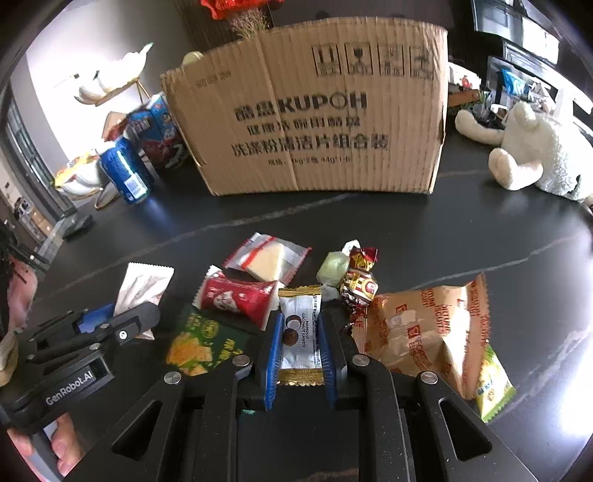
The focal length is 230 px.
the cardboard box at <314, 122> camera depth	15.2 centimetres.
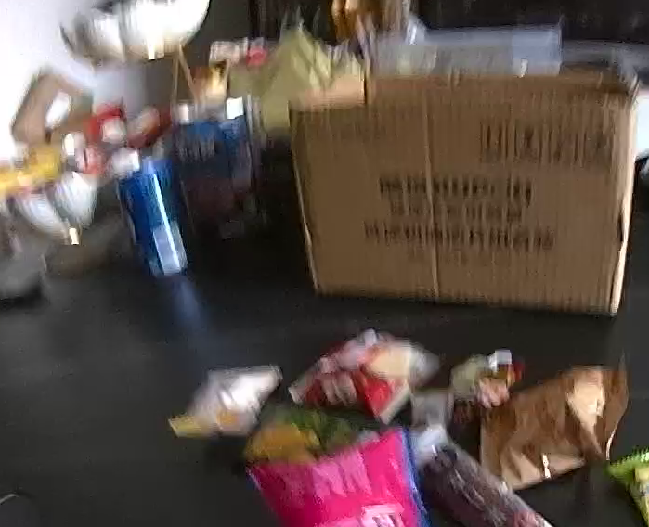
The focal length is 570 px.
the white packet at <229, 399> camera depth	32.0 centimetres.
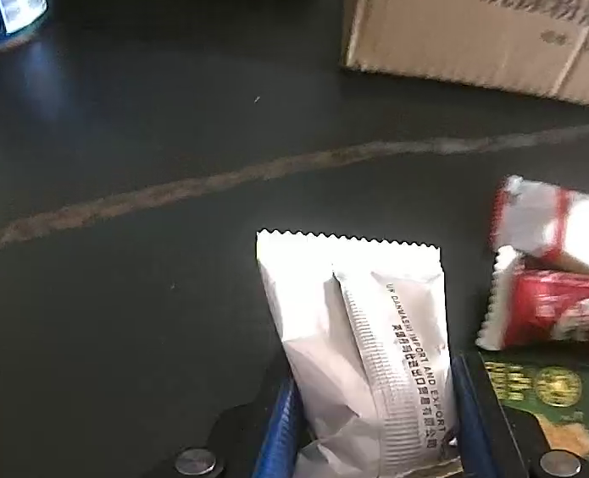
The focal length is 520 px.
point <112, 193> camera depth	18.7 centimetres.
